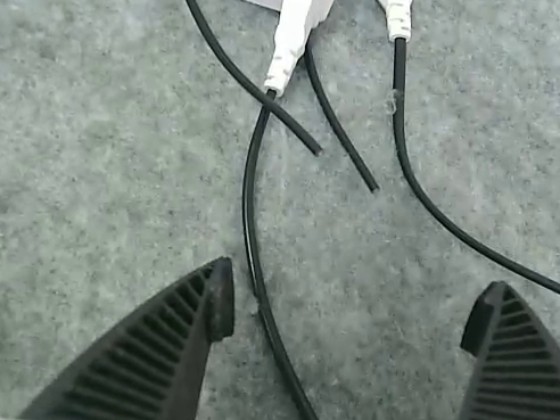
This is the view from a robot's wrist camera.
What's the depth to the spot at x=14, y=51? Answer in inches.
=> 6.6 in
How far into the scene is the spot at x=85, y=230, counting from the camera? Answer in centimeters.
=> 15.8 cm
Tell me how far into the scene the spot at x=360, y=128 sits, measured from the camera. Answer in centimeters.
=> 19.7 cm
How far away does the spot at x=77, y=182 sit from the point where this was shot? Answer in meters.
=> 0.162 m
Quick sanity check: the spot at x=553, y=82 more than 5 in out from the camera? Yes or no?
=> Yes
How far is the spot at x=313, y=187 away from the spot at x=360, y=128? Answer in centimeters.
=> 3.3 cm
